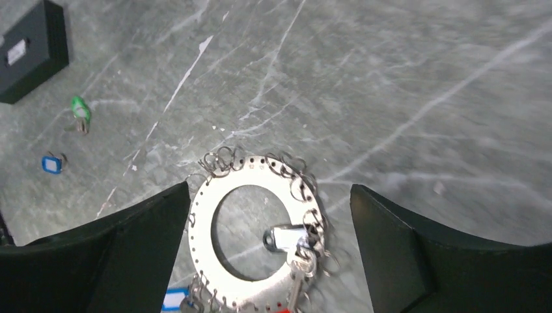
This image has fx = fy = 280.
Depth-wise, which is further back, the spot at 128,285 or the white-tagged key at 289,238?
white-tagged key at 289,238

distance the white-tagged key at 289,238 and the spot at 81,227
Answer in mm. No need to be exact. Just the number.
176

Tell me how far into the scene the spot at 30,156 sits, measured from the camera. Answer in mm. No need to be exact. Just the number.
431

